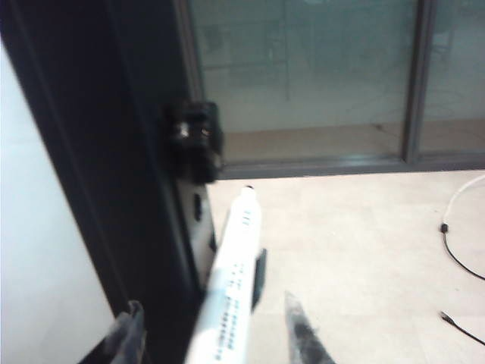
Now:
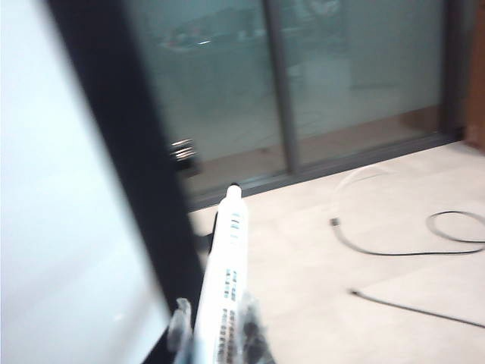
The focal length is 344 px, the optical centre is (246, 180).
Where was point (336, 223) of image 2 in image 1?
[446, 230]
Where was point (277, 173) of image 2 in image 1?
[388, 156]
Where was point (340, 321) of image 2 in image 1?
[420, 346]
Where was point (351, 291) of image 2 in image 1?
[442, 315]
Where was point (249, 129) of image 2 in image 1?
[367, 100]
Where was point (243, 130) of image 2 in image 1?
[360, 101]
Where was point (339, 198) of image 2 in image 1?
[457, 201]
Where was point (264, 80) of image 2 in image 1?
[400, 45]
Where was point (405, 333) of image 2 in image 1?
out of view
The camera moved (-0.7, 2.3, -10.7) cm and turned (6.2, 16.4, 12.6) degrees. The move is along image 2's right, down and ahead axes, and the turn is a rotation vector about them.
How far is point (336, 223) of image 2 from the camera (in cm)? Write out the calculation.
In image 1: (446, 230)
Lens distortion: small
Without the rotation = (446, 230) rotated by (-6.2, -16.4, -12.6) degrees = (342, 230)
Parallax in y = 230 - 223 = 7 px, too small to triangulate
Depth by eye: about 169.1 cm
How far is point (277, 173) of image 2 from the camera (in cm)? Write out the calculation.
In image 1: (388, 156)
Lens distortion: small
Without the rotation = (388, 156) rotated by (-6.2, -16.4, -12.6) degrees = (279, 176)
Parallax in y = 176 - 173 = 3 px, too small to triangulate
Depth by eye: about 215.0 cm
